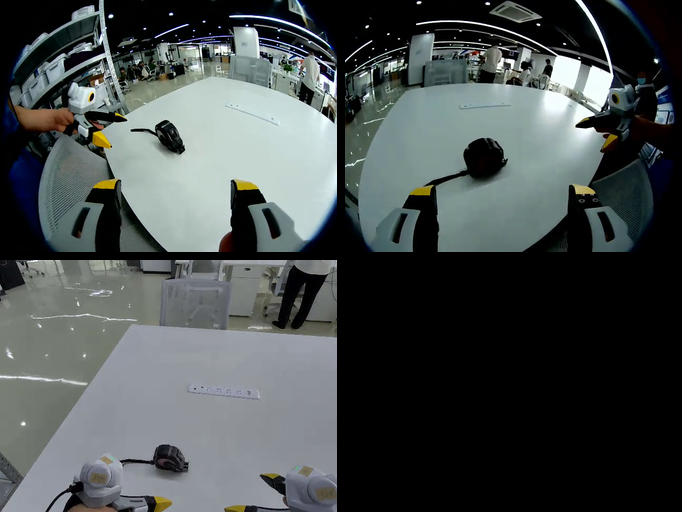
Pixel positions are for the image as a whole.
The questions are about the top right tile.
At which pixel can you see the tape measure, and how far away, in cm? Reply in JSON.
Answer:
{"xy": [484, 157], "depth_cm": 21.8}

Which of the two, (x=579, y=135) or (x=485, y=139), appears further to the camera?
(x=579, y=135)

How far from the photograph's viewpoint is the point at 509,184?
0.239 meters

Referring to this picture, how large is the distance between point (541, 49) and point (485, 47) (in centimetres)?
339.3

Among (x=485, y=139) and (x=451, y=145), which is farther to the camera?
(x=451, y=145)

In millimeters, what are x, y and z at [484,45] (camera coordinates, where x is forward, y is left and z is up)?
(5065, 1421, 5260)

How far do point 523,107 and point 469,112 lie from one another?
11.94 inches

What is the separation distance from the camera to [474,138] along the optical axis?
34.0 centimetres

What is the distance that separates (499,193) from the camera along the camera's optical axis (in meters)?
0.215

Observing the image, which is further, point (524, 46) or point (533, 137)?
point (524, 46)

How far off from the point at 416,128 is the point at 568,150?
1.888 ft

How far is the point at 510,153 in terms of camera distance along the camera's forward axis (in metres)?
0.318

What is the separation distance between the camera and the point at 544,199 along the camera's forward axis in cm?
21.4

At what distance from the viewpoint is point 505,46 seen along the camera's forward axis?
18.132 ft

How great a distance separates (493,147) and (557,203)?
20.1 centimetres

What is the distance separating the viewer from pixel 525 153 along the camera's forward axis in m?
0.328

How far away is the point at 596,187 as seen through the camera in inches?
9.60

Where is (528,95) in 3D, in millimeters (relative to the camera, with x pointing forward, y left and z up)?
(864, -170, 299)
